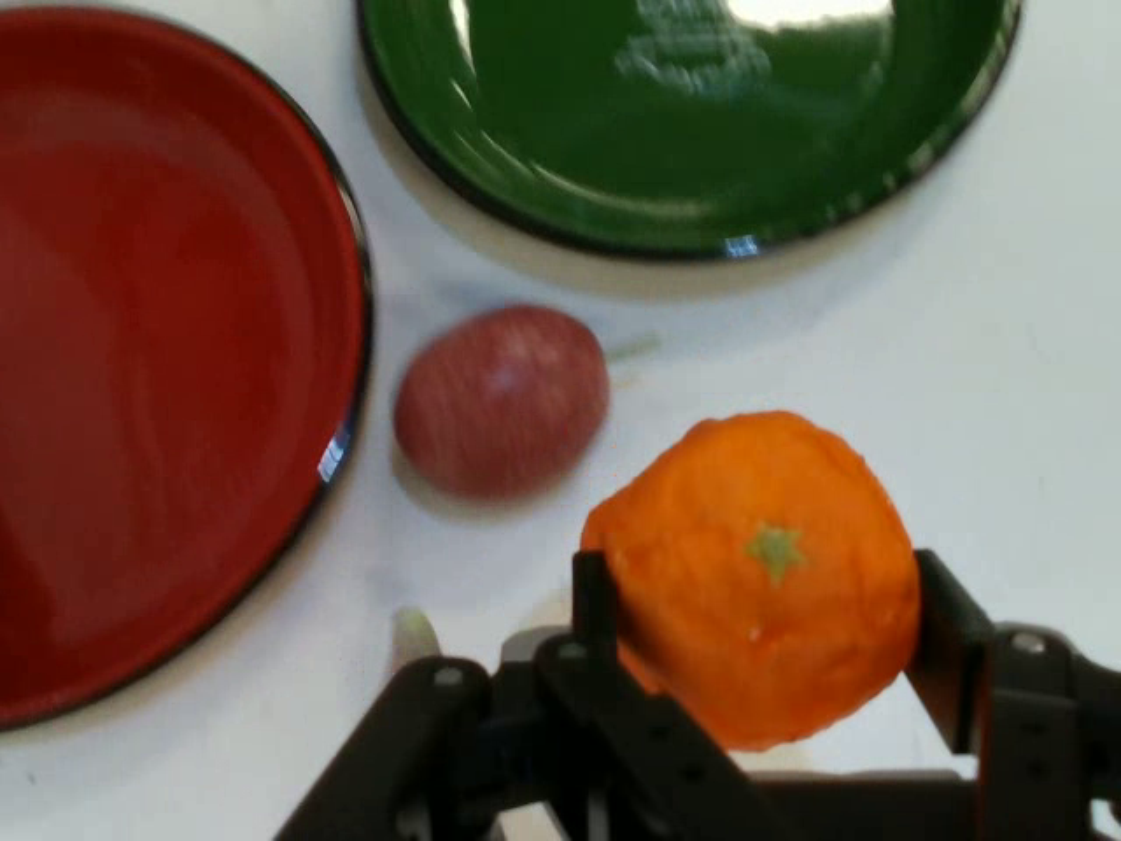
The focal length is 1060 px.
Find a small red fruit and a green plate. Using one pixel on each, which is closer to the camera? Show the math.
Small red fruit: at (501, 400), depth ≈ 31.0 cm
Green plate: at (703, 158), depth ≈ 37.6 cm
Comparison: 31.0 < 37.6
Closer: small red fruit
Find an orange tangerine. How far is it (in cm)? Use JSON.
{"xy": [757, 568], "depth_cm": 15.5}
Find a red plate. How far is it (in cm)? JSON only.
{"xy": [141, 353], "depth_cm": 36.1}
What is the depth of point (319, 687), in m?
0.336
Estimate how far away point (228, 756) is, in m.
0.332
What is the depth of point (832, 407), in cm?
35.0
